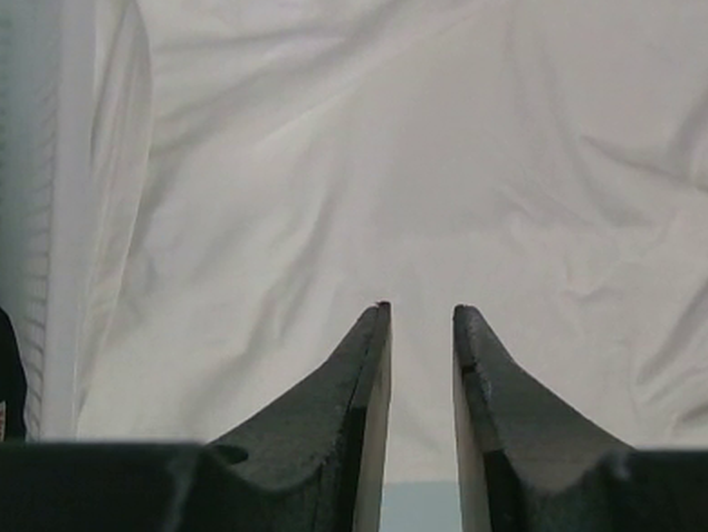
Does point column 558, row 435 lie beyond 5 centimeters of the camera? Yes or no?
Yes
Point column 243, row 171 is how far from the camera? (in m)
0.427 meters, roughly.
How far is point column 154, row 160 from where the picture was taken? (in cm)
About 41.5 centimeters.
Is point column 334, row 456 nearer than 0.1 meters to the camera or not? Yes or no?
Yes
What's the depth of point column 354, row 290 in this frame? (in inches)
Estimated at 17.5 inches.
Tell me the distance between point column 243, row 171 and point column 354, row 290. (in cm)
Roughly 9.8 centimeters in a straight line.
